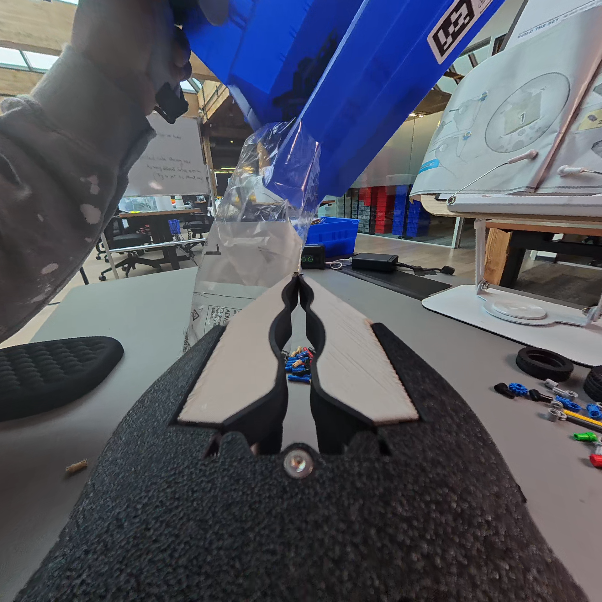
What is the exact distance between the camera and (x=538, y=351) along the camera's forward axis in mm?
278

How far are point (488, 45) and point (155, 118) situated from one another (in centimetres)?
388.7

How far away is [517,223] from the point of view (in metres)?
1.344

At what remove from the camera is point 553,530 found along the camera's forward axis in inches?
5.69

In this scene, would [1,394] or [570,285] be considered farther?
[570,285]

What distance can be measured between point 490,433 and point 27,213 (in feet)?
1.323

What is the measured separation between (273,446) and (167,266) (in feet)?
12.831

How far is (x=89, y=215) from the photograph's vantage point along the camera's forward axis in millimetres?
229

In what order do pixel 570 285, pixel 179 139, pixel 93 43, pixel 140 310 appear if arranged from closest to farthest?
1. pixel 93 43
2. pixel 140 310
3. pixel 179 139
4. pixel 570 285

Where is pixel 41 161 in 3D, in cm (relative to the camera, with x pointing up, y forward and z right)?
(10.8, 19.4, -19.9)

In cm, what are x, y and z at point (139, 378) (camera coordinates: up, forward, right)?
(-8.8, 28.8, -18.5)

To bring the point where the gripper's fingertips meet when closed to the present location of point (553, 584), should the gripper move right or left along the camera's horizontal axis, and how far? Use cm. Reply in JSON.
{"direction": "right", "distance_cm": 4.1}

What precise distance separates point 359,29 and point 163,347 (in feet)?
1.242

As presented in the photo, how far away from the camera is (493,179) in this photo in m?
0.336

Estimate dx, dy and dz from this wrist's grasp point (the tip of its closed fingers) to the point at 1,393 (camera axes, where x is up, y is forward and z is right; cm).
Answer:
(-10.4, 9.4, -29.2)

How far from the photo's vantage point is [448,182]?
389mm

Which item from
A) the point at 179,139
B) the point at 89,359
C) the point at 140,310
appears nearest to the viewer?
the point at 89,359

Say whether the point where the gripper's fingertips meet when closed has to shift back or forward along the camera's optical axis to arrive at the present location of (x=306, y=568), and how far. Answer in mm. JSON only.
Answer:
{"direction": "back", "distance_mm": 113}

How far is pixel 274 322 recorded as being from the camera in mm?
97

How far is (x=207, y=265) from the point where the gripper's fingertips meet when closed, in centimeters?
6.1

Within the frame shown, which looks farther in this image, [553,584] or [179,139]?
[179,139]

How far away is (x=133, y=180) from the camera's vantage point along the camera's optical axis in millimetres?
2054

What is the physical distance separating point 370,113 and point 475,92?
291 mm

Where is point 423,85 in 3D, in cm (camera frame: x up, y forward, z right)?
(18.4, 21.5, 10.4)

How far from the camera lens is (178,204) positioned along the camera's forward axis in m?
2.754

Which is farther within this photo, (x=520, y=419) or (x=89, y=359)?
(x=89, y=359)

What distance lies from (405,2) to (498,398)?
12.41 inches
